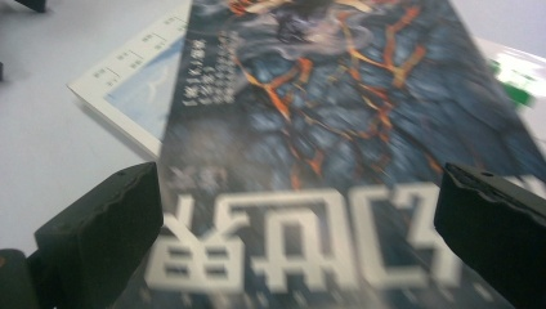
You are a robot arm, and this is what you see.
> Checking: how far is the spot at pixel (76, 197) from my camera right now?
Its depth is about 16.2 centimetres.
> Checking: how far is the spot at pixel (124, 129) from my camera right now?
Its depth is about 16.8 centimetres.
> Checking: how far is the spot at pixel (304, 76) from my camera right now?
Its depth is about 16.6 centimetres.
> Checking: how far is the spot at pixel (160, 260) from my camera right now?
Its depth is about 11.8 centimetres.
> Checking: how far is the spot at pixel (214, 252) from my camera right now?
Its depth is about 11.7 centimetres.
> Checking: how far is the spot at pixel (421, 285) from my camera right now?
Its depth is about 10.6 centimetres.
